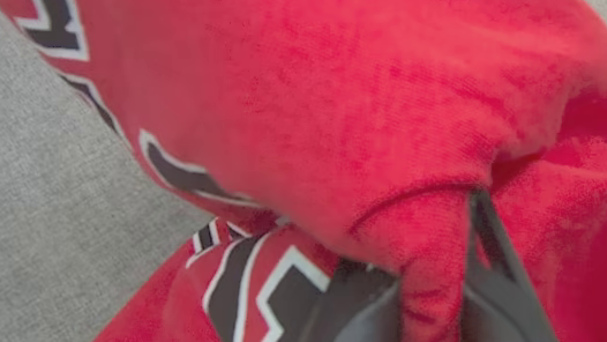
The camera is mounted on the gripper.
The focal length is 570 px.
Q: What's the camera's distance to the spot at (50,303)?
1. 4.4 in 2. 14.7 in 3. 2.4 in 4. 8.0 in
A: 4
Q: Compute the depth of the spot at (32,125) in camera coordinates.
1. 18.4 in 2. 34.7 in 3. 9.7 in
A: 3
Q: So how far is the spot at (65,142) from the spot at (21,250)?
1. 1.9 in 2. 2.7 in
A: 1
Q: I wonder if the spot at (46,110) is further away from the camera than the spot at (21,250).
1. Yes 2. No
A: 1
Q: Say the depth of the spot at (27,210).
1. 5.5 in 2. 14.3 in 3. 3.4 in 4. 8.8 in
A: 4
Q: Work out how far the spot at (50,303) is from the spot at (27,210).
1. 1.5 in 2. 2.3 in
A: 1
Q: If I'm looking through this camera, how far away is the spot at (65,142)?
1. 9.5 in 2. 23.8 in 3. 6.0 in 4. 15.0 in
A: 1
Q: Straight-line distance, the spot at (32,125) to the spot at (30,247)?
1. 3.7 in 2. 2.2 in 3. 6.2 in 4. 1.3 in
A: 2
